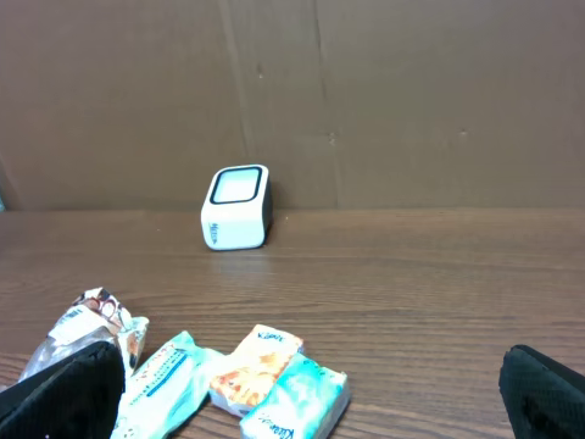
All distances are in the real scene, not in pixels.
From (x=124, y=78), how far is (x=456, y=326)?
65.2 cm

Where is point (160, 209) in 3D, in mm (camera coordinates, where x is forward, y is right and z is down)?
(799, -260, -20)

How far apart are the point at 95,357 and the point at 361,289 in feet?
1.24

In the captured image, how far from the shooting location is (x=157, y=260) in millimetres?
585

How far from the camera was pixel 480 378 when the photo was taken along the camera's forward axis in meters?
0.31

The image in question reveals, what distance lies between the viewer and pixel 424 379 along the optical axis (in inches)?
12.40

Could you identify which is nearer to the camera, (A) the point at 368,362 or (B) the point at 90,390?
(B) the point at 90,390

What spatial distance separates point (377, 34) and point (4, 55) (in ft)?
2.30

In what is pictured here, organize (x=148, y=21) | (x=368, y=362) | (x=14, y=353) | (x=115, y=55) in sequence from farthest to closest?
1. (x=115, y=55)
2. (x=148, y=21)
3. (x=14, y=353)
4. (x=368, y=362)

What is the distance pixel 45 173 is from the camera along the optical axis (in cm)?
87.0

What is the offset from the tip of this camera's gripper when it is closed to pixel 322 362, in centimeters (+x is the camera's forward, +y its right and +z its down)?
(25.6, 2.2, 9.3)

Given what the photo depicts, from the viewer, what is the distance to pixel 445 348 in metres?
0.34

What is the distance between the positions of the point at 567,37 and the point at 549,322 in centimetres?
35.1

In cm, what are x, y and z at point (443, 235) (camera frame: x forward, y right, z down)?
(52.4, 20.4, 2.2)

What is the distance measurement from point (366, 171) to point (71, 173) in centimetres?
61.8

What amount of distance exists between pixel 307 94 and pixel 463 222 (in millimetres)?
297

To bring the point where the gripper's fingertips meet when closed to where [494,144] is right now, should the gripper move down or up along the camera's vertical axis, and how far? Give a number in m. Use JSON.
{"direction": "up", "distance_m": 0.140}

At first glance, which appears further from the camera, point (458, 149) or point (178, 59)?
point (178, 59)

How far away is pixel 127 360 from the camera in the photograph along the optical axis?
352 millimetres

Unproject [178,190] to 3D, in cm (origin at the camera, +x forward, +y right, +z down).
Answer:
(76.5, -21.5, -5.4)

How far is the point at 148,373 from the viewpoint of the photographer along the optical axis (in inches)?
13.02

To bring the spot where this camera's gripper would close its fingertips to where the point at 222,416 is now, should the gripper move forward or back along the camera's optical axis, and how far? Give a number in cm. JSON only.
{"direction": "forward", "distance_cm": 22.0}

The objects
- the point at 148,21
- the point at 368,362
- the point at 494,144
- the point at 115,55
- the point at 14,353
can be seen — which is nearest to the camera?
the point at 368,362

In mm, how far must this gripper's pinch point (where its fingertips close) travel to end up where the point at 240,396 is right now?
234

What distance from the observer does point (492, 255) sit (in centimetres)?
46.2

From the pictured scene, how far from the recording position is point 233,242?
57.0cm
